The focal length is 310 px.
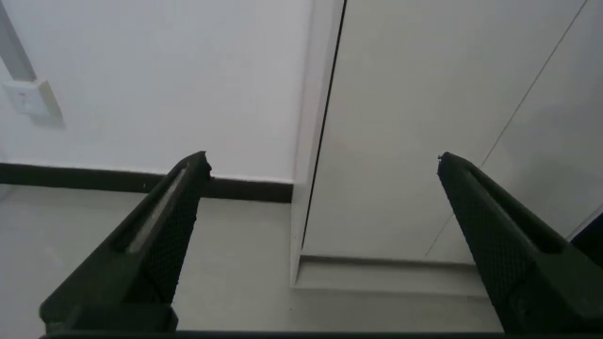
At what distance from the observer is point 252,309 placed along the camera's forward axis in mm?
518

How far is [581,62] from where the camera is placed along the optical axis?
29.6 cm

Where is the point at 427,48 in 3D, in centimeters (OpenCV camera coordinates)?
(11.7, -11.4, 28.3)

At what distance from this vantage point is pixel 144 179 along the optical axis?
63.0cm

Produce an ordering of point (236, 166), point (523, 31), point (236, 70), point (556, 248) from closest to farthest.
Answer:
point (556, 248), point (523, 31), point (236, 70), point (236, 166)

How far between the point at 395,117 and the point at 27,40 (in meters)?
0.569

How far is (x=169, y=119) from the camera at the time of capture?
56.2 cm

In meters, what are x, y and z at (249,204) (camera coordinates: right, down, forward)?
(-0.111, 0.070, 0.666)

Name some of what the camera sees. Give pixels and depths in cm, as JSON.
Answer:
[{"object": "dark skirting strip", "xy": [76, 176], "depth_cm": 62.0}, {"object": "pale floor", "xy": [236, 254], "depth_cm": 58.4}]

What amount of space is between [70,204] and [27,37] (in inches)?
12.29

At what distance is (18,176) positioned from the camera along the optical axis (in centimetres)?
61.7

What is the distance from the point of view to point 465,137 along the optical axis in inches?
13.64

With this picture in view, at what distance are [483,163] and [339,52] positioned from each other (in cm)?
22.9

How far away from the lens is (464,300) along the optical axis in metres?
0.584

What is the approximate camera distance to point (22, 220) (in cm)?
58.2

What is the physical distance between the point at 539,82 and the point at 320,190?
10.09 inches

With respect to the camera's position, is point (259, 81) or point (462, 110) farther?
point (259, 81)

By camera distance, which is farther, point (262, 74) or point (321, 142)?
point (262, 74)
